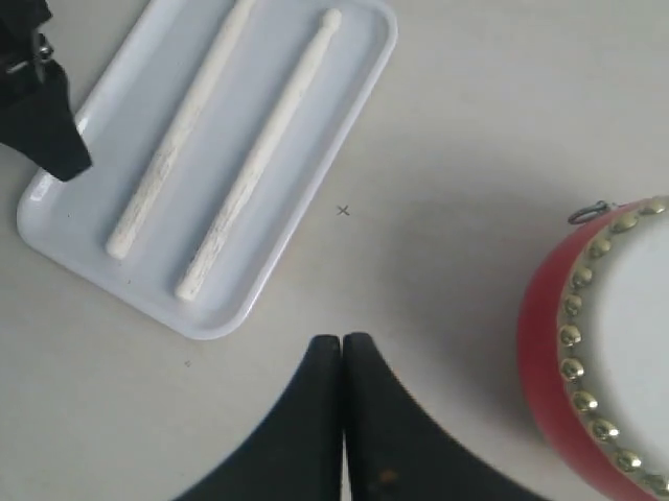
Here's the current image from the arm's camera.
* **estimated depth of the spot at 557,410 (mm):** 207
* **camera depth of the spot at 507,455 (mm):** 280
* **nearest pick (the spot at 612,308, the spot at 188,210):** spot at 612,308
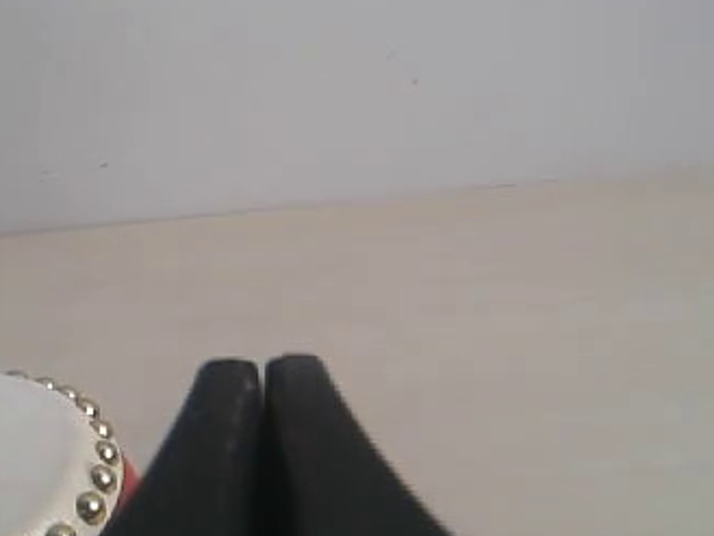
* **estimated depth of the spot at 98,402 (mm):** 532
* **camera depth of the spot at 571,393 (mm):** 524
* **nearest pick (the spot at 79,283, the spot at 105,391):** spot at 105,391
